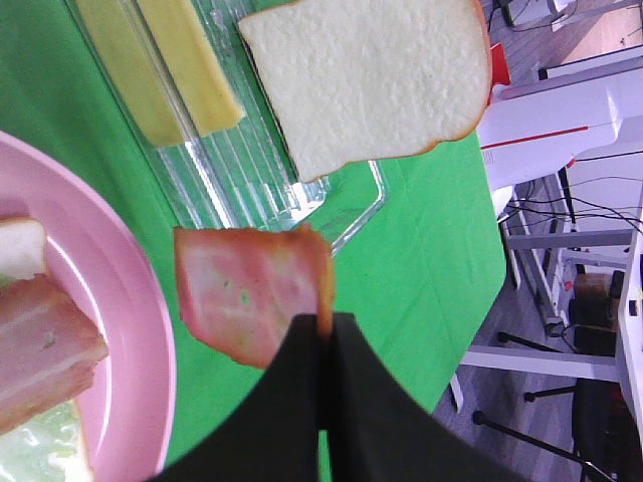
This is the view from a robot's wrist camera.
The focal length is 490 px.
Q1. In this picture, how far from the camera is the point at column 102, row 229? Report lengths in cm.
A1. about 20.1 centimetres

Q2. Looking at this photo, what's the depth of the point at column 318, row 93? Report lengths in cm.
A2. about 29.8 centimetres

Q3. I need the actual distance from the point at column 501, row 50 to the point at column 224, row 452, not the on-screen one. Report lengths in cm.
A3. about 203.8 centimetres

Q4. Please report the distance between the lens and the point at column 501, row 50. Report lengths in cm.
A4. about 186.6 centimetres

Q5. Give the depth of the point at column 224, row 452 relative to the camera. Report lengths in cm.
A5. about 6.5 centimetres

Q6. The point at column 77, row 269 — depth? Report lengths in cm.
A6. about 20.2 centimetres

Q7. Depth of the point at column 550, row 50 from the viewer? Report lengths in cm.
A7. about 379.8 centimetres

